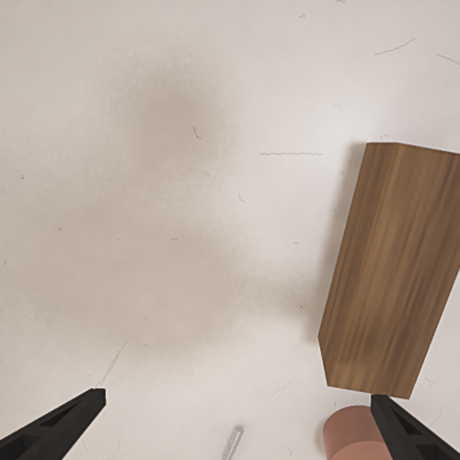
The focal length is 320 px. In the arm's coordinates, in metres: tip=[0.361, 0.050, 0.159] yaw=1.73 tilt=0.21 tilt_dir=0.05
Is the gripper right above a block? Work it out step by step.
Block: at (398, 263)
Spot straight below the gripper: (253, 303)
Gap right in the image ≈ 0.053 m
Gap up in the image ≈ 0.036 m
Image right, in the arm's axes = (cos(yaw), sin(yaw)) = (cos(1.73), sin(1.73)) = (-0.159, 0.987)
Image up, in the arm's axes = (-sin(yaw), cos(yaw)) = (-0.987, -0.159)
Move = gap right · image right + gap up · image up = 0.053 · (-0.159, 0.987) + 0.036 · (-0.987, -0.159) = (-0.044, 0.047) m
New position = tip + move = (0.361, 0.050) + (-0.044, 0.047) = (0.317, 0.097) m
Length of the move = √((-0.044)² + 0.047²) = 0.064 m
Lined up (within 0.02 m)? 0.064 ≥ 0.02, so no
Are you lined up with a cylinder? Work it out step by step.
Cylinder: at (358, 454)
Spot straight below the gripper: (253, 303)
Gap right in the image ≈ 0.053 m
Gap up in the image ≈ -0.069 m
Image right, in the arm's axes = (cos(yaw), sin(yaw)) = (cos(1.73), sin(1.73)) = (-0.159, 0.987)
Image up, in the arm's axes = (-sin(yaw), cos(yaw)) = (-0.987, -0.159)
Move = gap right · image right + gap up · image up = 0.053 · (-0.159, 0.987) + (-0.069) · (-0.987, -0.159) = (0.060, 0.063) m
New position = tip + move = (0.361, 0.050) + (0.060, 0.063) = (0.421, 0.113) m
Length of the move = √(0.060² + 0.063²) = 0.087 m
Lined up (within 0.02 m)? 0.087 ≥ 0.02, so no
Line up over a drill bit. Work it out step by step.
Drill bit: at (227, 459)
Spot straight below the gripper: (253, 303)
Gap right in the image ≈ -0.016 m
Gap up in the image ≈ -0.099 m
Image right, in the arm's axes = (cos(yaw), sin(yaw)) = (cos(1.73), sin(1.73)) = (-0.159, 0.987)
Image up, in the arm's axes = (-sin(yaw), cos(yaw)) = (-0.987, -0.159)
Move = gap right · image right + gap up · image up = -0.016 · (-0.159, 0.987) + (-0.099) · (-0.987, -0.159) = (0.100, 0.000) m
New position = tip + move = (0.361, 0.050) + (0.100, 0.000) = (0.461, 0.050) m
Length of the move = √(0.100² + 0.000²) = 0.100 m
Lined up before moving (within 0.02 m)? 0.100 ≥ 0.02, so no
